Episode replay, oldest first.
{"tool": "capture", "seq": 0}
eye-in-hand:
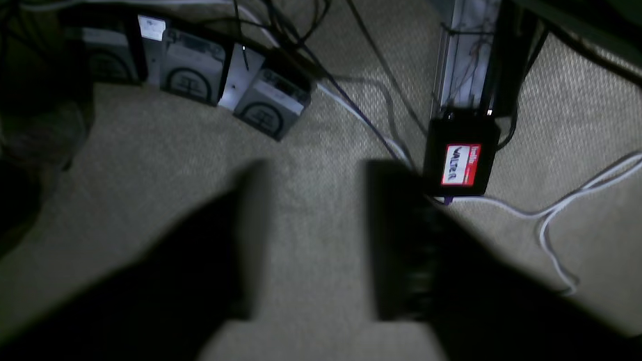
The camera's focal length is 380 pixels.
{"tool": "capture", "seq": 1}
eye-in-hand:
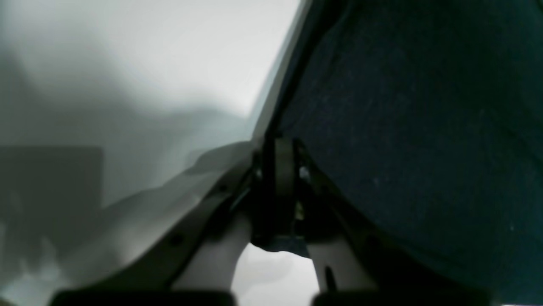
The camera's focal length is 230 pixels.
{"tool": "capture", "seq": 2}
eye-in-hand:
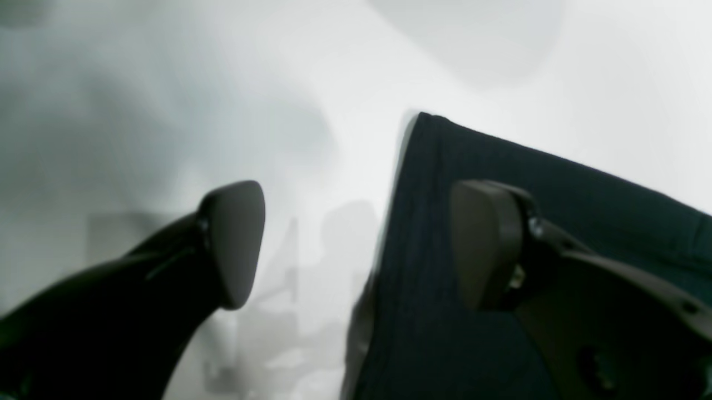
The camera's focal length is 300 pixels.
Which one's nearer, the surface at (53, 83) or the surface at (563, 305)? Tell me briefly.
Closer: the surface at (563, 305)
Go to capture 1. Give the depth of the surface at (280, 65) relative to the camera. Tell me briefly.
135 millimeters, roughly.
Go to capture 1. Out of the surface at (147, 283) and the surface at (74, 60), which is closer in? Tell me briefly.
The surface at (147, 283) is in front.
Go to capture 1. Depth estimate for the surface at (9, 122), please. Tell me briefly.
Around 105 millimeters.
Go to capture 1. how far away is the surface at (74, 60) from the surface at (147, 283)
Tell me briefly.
Estimated: 115 millimeters.
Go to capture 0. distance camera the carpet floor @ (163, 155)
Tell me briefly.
Looks like 686 millimeters.
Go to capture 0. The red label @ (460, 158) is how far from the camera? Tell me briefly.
Close to 564 millimeters.
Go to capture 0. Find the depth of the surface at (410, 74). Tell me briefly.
581 millimeters.
